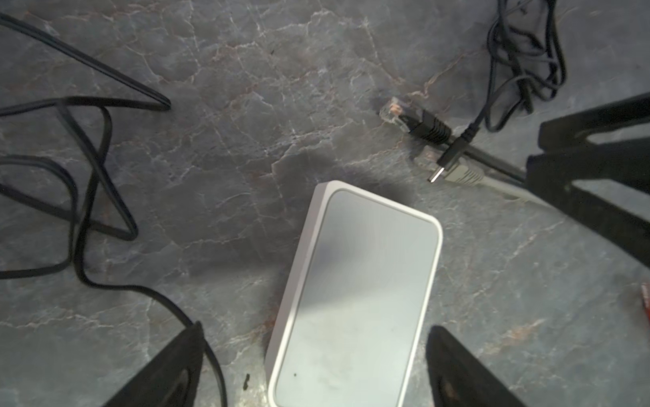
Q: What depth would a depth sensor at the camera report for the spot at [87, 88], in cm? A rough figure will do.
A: 12 centimeters.
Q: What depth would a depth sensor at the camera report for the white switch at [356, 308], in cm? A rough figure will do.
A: 14 centimeters.
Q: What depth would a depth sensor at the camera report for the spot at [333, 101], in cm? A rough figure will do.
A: 15 centimeters.
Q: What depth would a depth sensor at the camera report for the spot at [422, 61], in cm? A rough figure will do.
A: 17 centimeters.
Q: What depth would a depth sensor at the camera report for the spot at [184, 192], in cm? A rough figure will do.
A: 13 centimeters.
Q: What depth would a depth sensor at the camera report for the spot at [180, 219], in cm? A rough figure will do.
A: 13 centimeters.
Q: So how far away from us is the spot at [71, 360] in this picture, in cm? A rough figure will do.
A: 12 centimeters.
